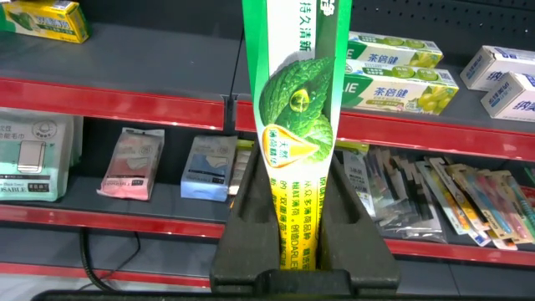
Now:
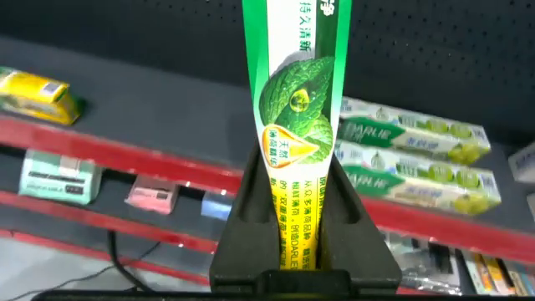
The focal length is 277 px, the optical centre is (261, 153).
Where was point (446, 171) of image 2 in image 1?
[408, 70]
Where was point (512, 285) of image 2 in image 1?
[486, 221]
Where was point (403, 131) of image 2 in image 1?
[365, 47]
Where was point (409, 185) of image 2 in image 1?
[377, 85]
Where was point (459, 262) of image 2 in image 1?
[437, 209]
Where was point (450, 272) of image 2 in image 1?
[431, 217]
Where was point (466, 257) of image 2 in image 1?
[442, 203]
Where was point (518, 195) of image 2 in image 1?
[473, 98]
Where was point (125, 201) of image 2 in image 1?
[98, 191]
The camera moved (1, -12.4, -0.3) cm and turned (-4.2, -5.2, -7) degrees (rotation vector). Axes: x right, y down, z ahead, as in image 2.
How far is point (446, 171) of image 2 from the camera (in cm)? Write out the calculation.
Same point in image 1: (408, 70)
Lens distortion: small
With the camera's turn undone = (408, 70) rotated by (4.2, 5.2, 7) degrees = (457, 64)
Parallax in y = 64 - 171 = -107 px
Pixels from centre = 64 - 153 = -89 px
Depth = (focal length * move down - pixels from centre * move ahead) / parallax = (277 * (-12.4) - (-89) * (-0.3)) / (-107) = (-3434.8 - 26.7) / (-107) = -3461.5 / (-107) = 32.4 cm
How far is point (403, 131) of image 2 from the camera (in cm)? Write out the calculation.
Same point in image 1: (365, 47)
Lens distortion: small
With the camera's turn undone = (365, 47) rotated by (4.2, 5.2, 7) degrees = (413, 34)
Parallax in y = 34 - 131 = -97 px
Pixels from centre = 34 - 153 = -119 px
Depth = (focal length * move down - pixels from centre * move ahead) / parallax = (277 * (-12.4) - (-119) * (-0.3)) / (-97) = (-3434.8 - 35.7) / (-97) = -3470.5 / (-97) = 35.8 cm
